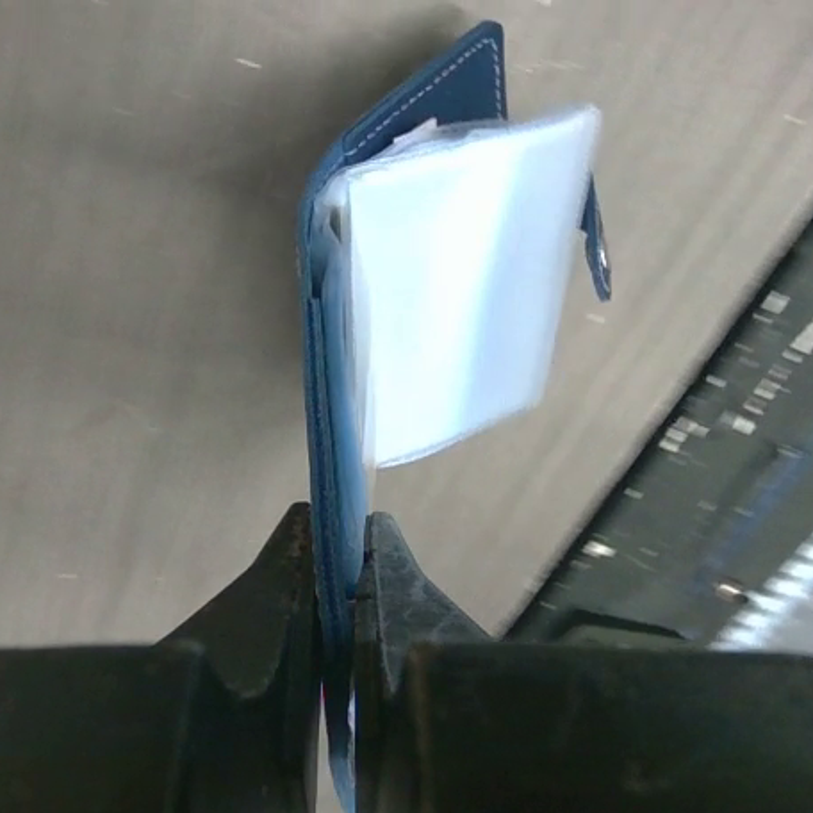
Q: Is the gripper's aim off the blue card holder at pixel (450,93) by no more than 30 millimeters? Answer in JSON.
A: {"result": false}
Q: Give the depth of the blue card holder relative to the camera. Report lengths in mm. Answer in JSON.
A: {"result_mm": 165}
